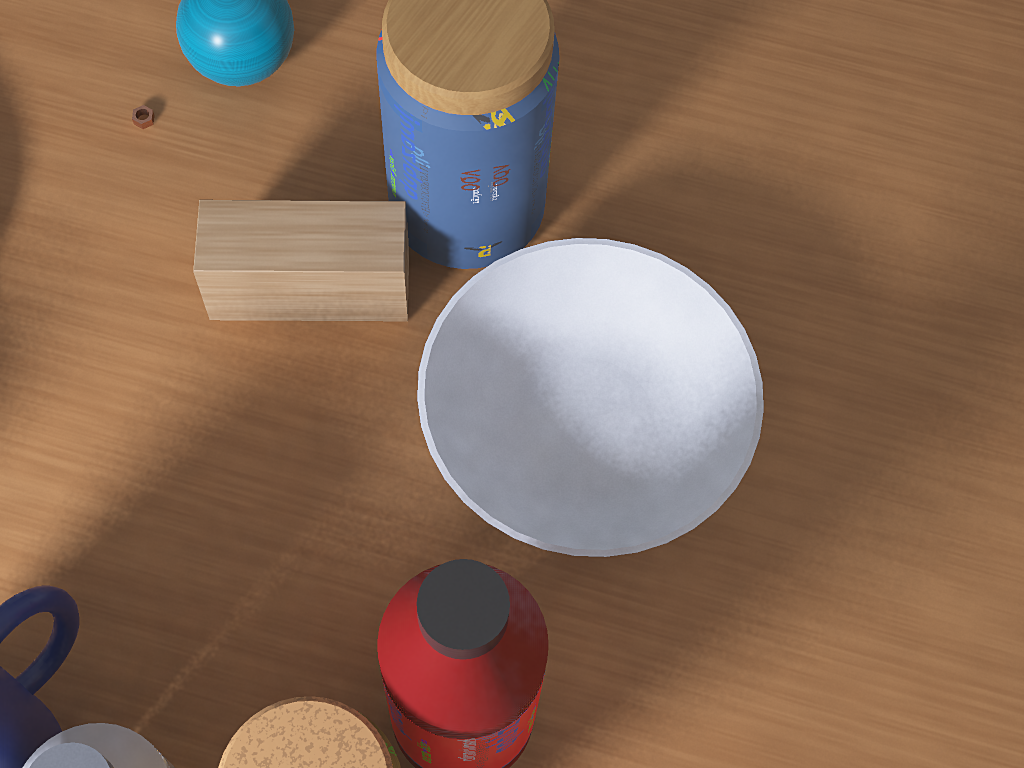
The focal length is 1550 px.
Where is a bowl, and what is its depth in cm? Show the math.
Location: (590, 397)
Opposite edges: (421, 363), (760, 431)
Size in pixels = sqrt((760 - 421)^2 + (431 - 363)^2) = 346 px
True size ≈ 15.0 cm
Distance from the camera = focal length * true size / size in pixels = 1550 * 15.0 / 346 = 67.2 cm
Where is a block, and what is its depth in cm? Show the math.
Location: (303, 260)
Opposite edges: (194, 260), (408, 260)
Size in pixels = 408 - 194 = 214 px
True size ≈ 9.4 cm
Distance from the camera = focal length * true size / size in pixels = 1550 * 9.4 / 214 = 68.1 cm
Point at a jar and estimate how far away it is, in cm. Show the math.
Location: (468, 122)
Opposite edges: (383, 134), (551, 134)
Size in pixels = 551 - 383 = 168 px
True size ≈ 7.2 cm
Distance from the camera = focal length * true size / size in pixels = 1550 * 7.2 / 168 = 66.4 cm
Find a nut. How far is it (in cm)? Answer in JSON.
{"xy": [140, 112], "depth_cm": 76.5}
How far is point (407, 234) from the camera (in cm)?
71.7
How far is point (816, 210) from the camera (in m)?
0.757
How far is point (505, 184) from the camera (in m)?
0.668
